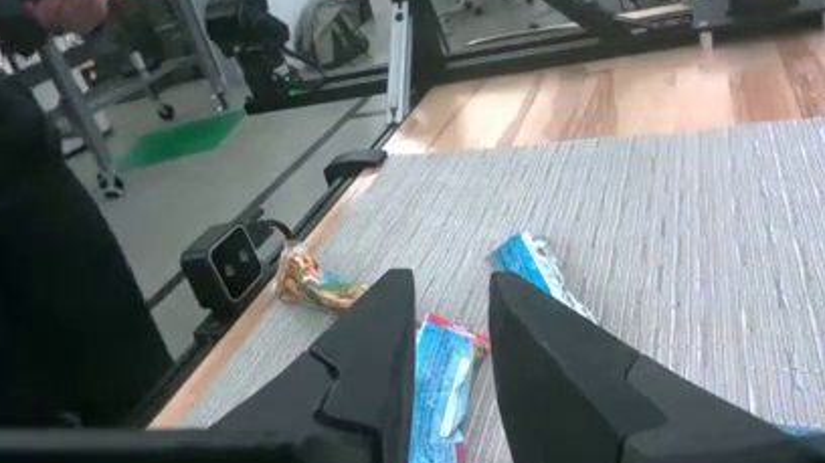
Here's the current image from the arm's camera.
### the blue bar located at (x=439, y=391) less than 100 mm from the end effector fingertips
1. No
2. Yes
1. No

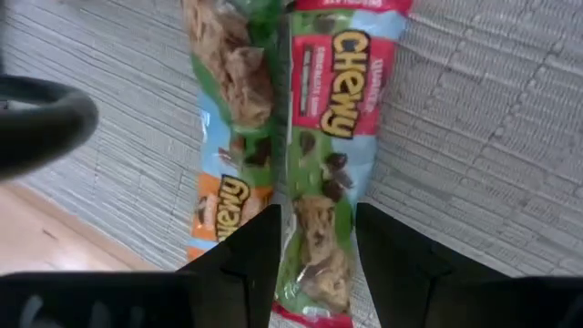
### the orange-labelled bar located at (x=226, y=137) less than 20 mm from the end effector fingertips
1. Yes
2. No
2. No

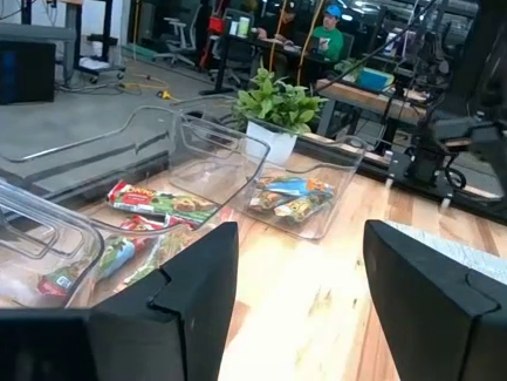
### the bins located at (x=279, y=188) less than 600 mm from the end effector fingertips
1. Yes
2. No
1. Yes

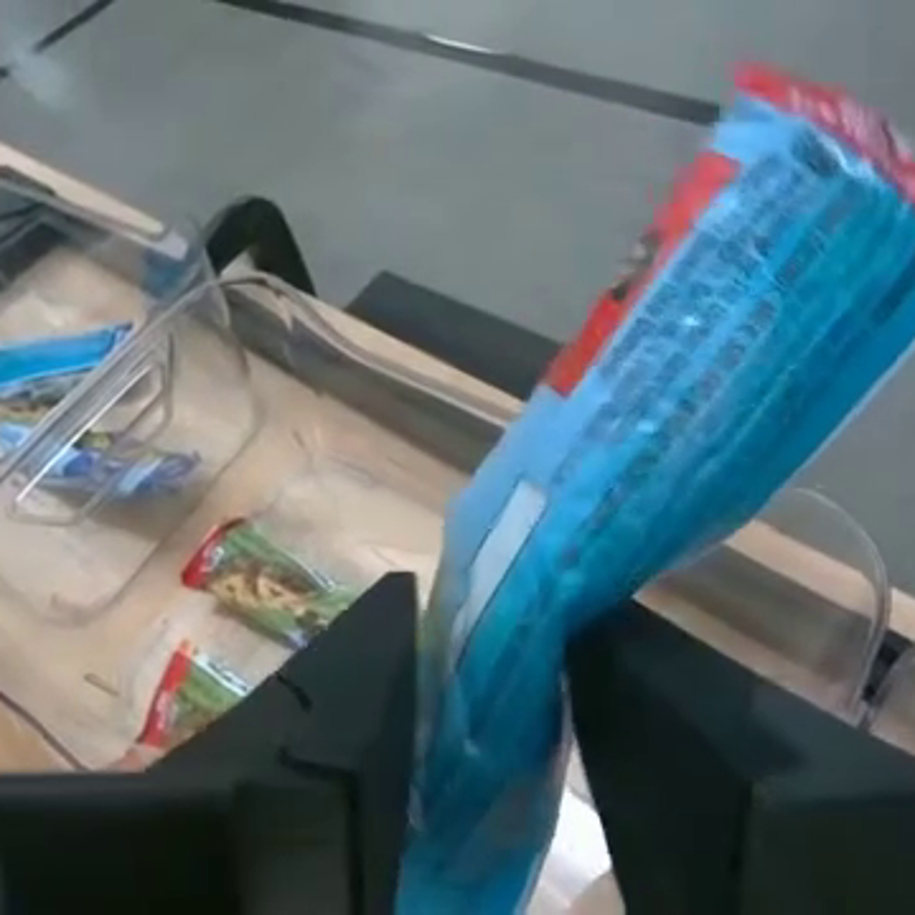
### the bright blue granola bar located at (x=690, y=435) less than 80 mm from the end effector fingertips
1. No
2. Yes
2. Yes

